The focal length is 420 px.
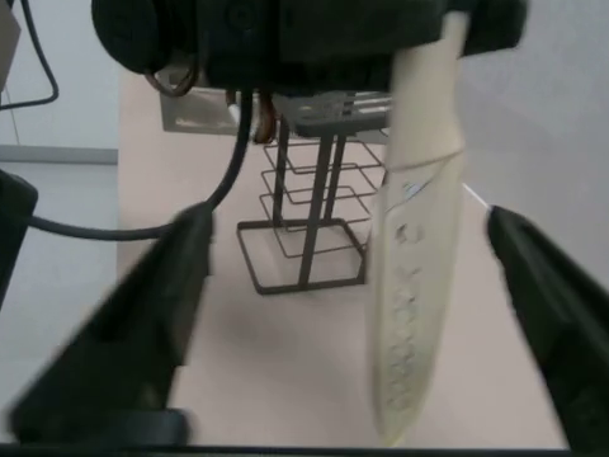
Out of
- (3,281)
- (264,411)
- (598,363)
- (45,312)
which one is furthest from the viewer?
(45,312)

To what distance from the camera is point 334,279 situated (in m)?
0.48

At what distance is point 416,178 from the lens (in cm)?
12.5

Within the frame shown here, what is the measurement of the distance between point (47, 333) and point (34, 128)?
968mm

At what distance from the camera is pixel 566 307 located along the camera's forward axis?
0.272ft

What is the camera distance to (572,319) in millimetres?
80

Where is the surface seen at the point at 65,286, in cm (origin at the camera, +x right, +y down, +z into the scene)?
(-77.7, 18.8, 137.6)

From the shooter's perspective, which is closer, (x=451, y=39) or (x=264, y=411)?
(x=451, y=39)

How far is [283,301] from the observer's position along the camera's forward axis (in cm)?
44.1

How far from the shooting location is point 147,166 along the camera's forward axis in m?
0.60

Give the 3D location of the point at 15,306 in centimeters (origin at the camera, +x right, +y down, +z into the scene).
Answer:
(-87.6, 23.7, 128.8)

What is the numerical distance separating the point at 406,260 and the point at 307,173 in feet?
1.83

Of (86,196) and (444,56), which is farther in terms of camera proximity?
(86,196)

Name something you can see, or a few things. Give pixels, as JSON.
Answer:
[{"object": "wire rack", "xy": [312, 202]}]

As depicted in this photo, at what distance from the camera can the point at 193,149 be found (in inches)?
26.24

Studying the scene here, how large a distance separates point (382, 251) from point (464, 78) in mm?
720

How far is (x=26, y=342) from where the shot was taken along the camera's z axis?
119.9 cm

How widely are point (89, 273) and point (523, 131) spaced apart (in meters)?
1.37
